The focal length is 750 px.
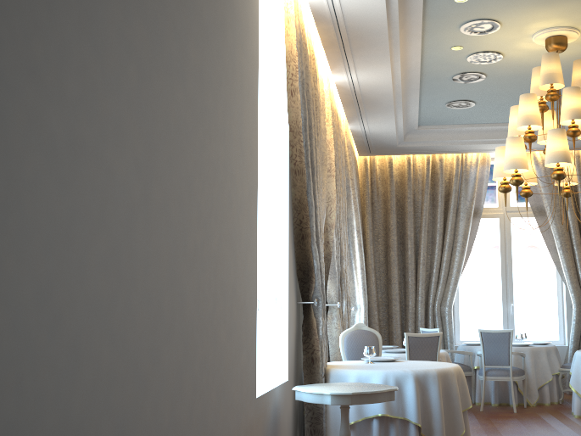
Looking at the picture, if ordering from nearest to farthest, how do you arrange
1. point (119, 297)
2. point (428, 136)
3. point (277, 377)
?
1. point (119, 297)
2. point (277, 377)
3. point (428, 136)

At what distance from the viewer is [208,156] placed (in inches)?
160

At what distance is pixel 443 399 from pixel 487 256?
12998 mm

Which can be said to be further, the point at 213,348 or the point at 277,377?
the point at 277,377

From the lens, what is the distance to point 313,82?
7.43 meters

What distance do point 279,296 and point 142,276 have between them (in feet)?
11.9

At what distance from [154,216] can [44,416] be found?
3.75 feet

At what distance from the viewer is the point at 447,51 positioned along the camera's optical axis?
857cm

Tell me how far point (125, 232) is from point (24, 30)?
93 centimetres

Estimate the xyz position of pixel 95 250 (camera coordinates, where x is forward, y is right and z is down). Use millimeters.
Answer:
(2595, -662, 111)

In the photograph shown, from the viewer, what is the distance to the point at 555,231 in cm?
1236

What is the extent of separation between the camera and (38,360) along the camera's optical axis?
7.20 feet

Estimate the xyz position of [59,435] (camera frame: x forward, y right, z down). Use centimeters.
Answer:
(232, -70, 66)

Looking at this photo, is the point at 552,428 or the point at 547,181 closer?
the point at 552,428

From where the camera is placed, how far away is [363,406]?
6.70m

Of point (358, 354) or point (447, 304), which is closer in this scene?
point (358, 354)

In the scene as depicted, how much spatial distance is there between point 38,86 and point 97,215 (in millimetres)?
544

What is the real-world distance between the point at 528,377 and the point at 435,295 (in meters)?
2.37

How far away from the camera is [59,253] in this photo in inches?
91.9

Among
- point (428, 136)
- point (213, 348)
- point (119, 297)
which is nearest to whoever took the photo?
point (119, 297)

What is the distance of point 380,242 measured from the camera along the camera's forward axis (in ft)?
43.0

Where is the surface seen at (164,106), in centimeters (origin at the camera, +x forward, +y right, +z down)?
(334, -55, -49)

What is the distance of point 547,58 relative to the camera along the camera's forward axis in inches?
303
